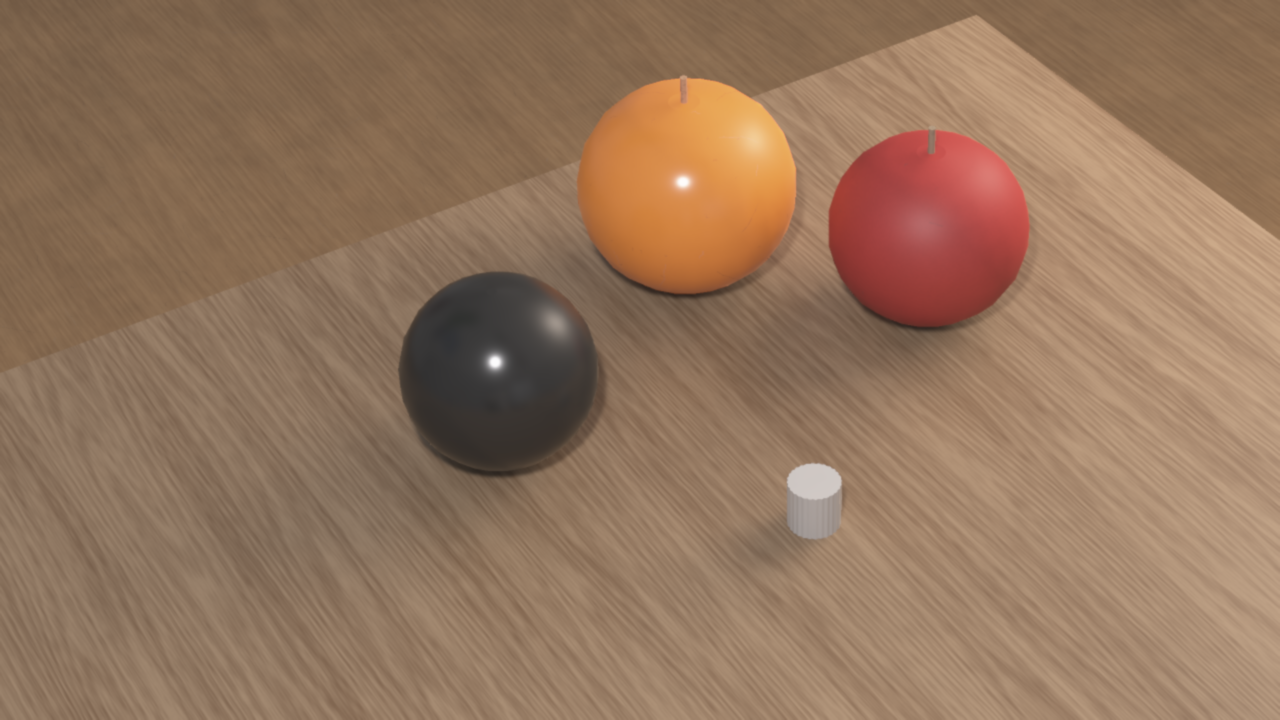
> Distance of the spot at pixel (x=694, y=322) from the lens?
98.1 centimetres
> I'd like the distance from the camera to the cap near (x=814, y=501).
88.0 centimetres
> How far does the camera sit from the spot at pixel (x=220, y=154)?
226.6 centimetres
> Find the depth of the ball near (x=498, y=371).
87.7 centimetres
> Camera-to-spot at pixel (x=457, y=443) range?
89.0 centimetres
